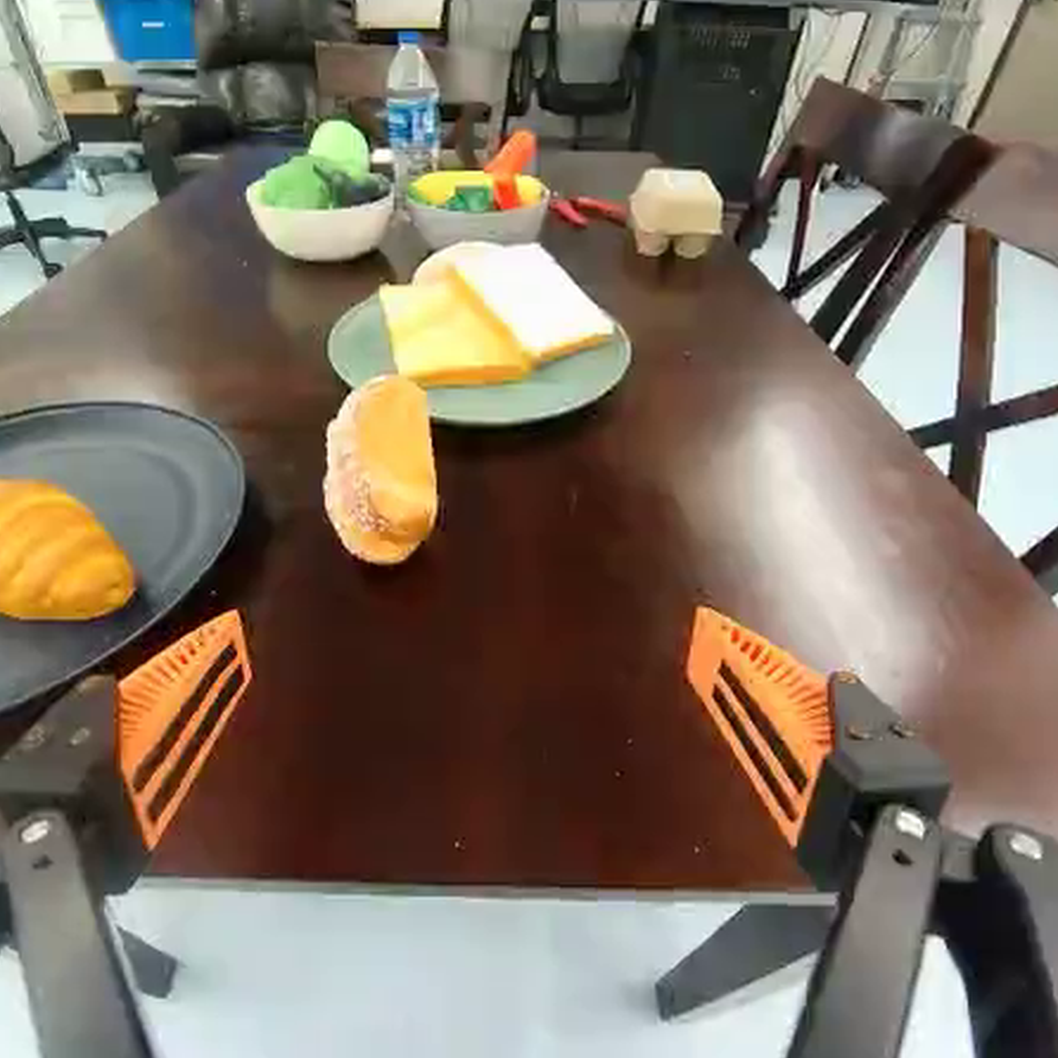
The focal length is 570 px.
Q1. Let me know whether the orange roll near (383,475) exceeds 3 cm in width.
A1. Yes

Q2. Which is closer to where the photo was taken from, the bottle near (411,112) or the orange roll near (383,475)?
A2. The orange roll

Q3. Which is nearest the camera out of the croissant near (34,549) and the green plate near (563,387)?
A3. The croissant

